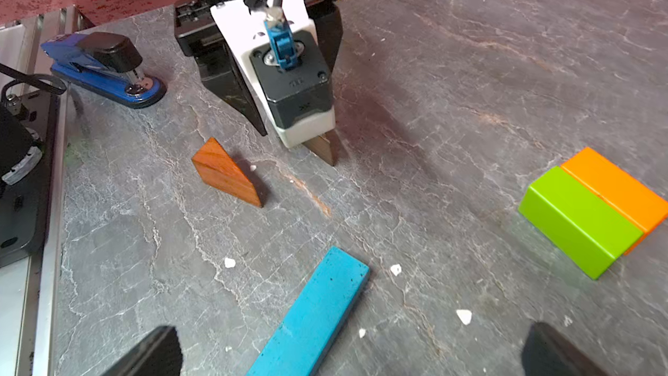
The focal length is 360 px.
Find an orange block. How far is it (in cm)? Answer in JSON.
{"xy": [622, 191], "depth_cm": 23.2}
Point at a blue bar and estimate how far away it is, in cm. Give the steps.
Position in the image: (283, 370)
Opposite edges: (283, 320), (329, 347)
Apparent size = sqrt((329 - 283)**2 + (347 - 320)**2) = 53 px
True size ~ 3.0 cm
Depth = focal length * true size / apparent size = 360 * 3.0 / 53 = 20.4 cm
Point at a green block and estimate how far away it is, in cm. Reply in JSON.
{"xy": [590, 231], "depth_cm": 21.6}
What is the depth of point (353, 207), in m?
0.274
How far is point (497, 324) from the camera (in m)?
0.214
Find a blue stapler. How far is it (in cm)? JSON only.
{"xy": [99, 59], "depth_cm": 34.2}
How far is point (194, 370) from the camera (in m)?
0.209
